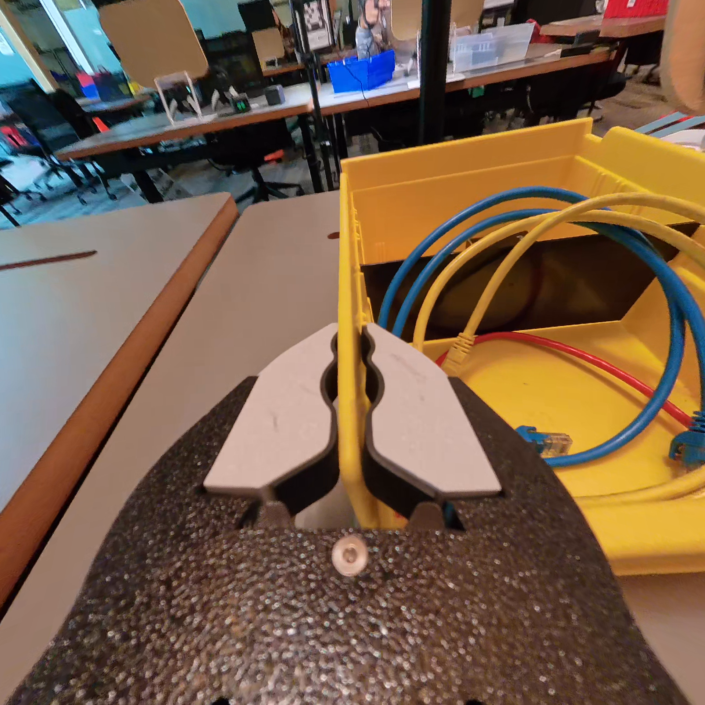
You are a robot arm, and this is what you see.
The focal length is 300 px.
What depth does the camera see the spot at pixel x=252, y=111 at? Roughly 1305 mm
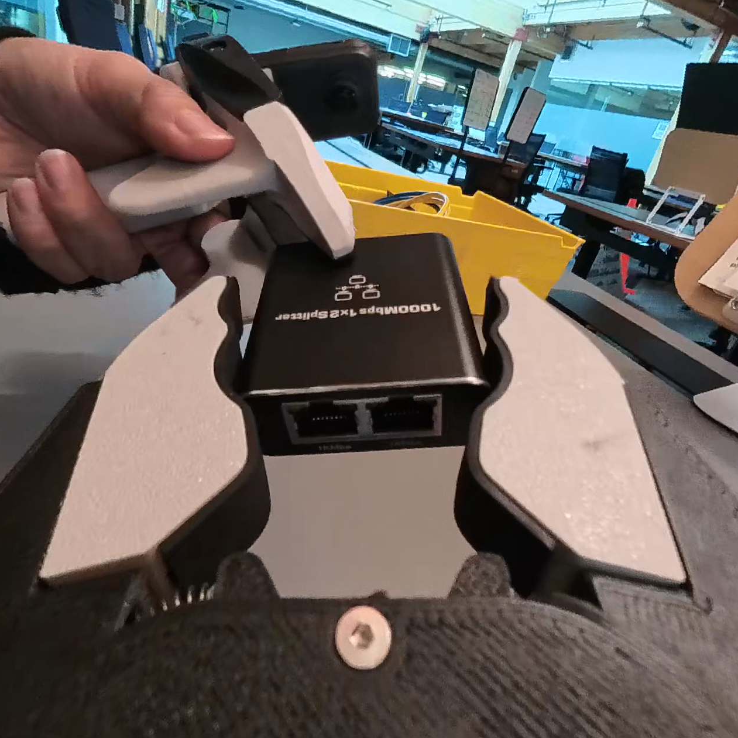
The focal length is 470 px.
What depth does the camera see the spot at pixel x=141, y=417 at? Roughly 82 mm
